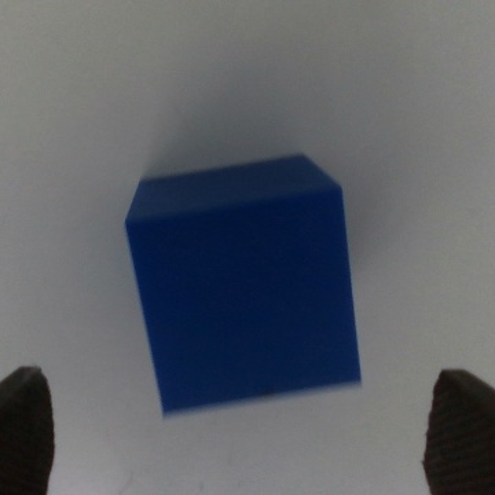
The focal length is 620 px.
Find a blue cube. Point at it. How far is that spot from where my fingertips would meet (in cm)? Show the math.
Where the fingertips would meet: at (238, 418), depth ≈ 11.9 cm
Blue cube: at (238, 228), depth ≈ 13.3 cm
Forward = object depth − fingertip depth = 13.3 − 11.9 = 1.4 cm
Right of the fingertips ≈ 0.1 cm
Down from the fingertips ≈ -3.7 cm
Distance = √(forward² + right² + down²) = √(1.4² + 0.1² + (-3.7)²) = 4.0 cm
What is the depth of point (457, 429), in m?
0.105
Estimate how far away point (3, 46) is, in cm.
16.9
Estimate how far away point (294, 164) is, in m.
0.171
